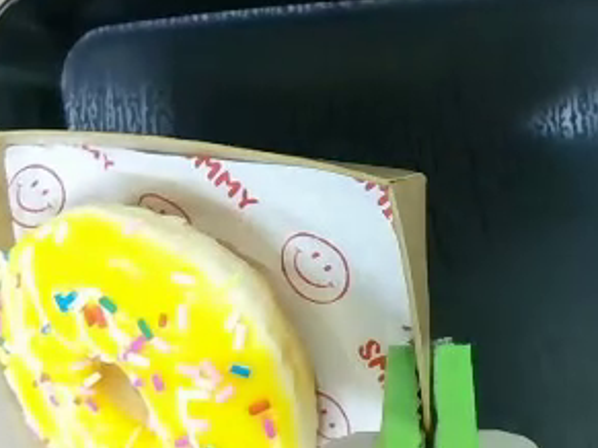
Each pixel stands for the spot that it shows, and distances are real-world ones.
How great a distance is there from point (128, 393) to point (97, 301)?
0.027 m

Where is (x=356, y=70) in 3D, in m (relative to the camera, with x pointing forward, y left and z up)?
(0.240, -0.018, 0.050)

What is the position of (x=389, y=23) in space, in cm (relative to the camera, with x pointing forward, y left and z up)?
(23.2, -2.8, 6.4)

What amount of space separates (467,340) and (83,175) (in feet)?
0.507

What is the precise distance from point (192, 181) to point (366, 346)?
5.1cm

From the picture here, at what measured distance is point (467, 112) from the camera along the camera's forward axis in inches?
9.30

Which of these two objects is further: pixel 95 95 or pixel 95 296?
pixel 95 95

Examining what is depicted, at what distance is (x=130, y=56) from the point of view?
10.02 inches

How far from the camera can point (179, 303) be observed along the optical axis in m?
0.155

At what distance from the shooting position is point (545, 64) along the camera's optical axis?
0.740 ft

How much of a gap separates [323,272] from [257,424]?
38mm

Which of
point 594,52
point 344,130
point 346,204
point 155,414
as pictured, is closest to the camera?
point 346,204

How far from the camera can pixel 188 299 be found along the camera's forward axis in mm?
154

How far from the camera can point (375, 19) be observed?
23.3 cm

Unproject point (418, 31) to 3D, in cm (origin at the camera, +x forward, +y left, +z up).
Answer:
(23.1, -3.7, 6.2)

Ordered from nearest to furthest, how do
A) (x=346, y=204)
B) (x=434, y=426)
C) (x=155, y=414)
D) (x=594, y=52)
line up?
(x=434, y=426), (x=346, y=204), (x=155, y=414), (x=594, y=52)

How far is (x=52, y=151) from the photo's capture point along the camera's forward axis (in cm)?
16.9

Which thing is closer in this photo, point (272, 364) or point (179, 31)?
point (272, 364)

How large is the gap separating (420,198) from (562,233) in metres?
0.116

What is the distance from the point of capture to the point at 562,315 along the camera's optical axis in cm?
25.1

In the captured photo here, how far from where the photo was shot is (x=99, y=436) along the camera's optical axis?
0.177 metres

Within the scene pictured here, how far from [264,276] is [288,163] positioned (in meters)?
0.025
